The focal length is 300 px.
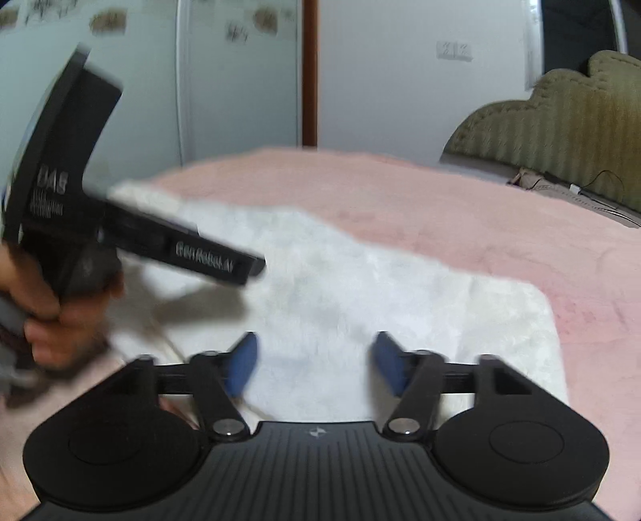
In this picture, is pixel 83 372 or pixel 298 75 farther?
pixel 298 75

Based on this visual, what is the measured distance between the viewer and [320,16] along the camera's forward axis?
129.9 cm

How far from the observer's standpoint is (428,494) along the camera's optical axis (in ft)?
0.135

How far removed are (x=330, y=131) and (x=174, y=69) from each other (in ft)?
3.354

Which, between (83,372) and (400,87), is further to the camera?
(400,87)

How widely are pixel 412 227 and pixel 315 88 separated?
153.1 centimetres

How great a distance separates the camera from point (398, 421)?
0.202 feet

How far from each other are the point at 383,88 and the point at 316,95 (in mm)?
405

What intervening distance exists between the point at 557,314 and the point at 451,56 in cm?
150.4

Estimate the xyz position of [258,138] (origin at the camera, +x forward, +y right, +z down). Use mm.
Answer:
(1335, -300, -659)

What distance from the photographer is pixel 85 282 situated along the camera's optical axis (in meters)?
0.139

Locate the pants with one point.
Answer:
(361, 289)

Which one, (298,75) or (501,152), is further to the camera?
(298,75)

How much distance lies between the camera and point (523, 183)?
3.360 ft

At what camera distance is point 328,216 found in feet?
1.357

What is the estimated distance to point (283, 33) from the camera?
3.995 ft

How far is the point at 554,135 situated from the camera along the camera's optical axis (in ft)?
3.223

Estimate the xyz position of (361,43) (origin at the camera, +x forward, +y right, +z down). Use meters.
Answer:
(1.290, 0.227, -1.274)
